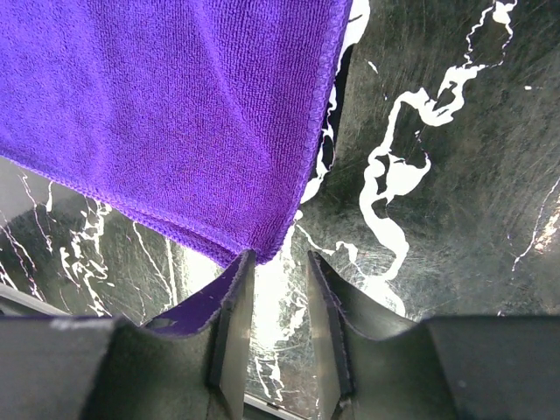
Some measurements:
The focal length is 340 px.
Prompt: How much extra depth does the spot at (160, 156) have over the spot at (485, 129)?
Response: 1.9 inches

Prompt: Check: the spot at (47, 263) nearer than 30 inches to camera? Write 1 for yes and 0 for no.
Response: 1

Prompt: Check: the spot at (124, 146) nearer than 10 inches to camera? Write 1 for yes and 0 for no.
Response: 1

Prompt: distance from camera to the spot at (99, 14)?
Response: 5.6 inches

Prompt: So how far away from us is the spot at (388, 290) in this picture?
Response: 6.5 inches

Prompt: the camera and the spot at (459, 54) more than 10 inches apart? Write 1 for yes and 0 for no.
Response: 0

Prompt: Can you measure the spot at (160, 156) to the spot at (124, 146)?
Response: 0.8 inches

